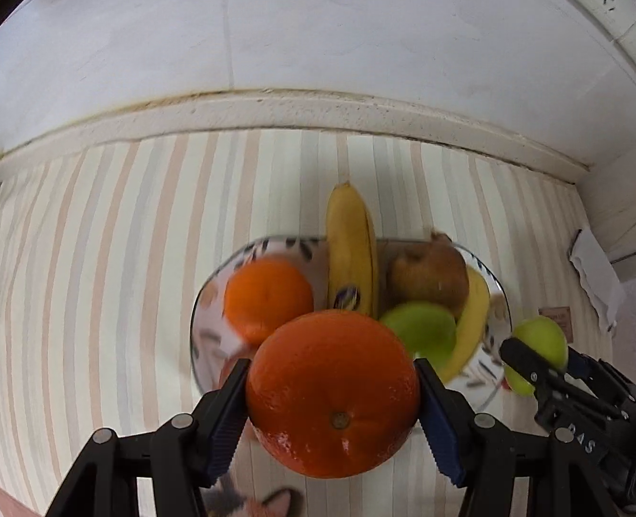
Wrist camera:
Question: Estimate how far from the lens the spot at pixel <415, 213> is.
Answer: roughly 0.29 m

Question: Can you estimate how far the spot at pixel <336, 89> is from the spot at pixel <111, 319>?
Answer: roughly 0.31 m

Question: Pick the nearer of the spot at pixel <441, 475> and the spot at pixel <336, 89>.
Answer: the spot at pixel <441, 475>

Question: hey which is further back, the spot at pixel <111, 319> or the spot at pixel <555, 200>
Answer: the spot at pixel <555, 200>

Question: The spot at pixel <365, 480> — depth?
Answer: roughly 0.20 m

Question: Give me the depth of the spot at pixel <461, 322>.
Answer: roughly 0.21 m

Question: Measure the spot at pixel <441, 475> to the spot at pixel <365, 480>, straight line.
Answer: roughly 0.08 m

